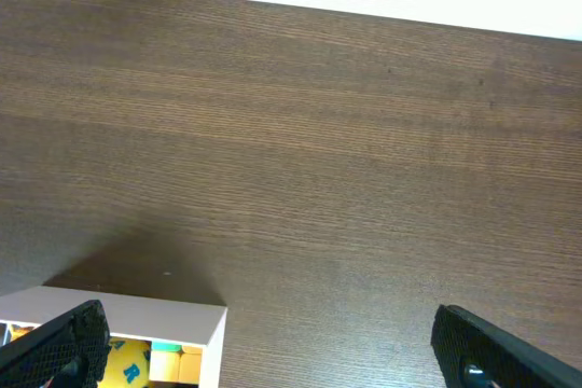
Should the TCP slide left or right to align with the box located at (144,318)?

left

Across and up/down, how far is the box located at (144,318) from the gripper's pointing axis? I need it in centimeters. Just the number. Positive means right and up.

-10.5, -13.7

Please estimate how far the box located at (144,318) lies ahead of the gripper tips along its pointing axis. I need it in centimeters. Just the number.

14.0

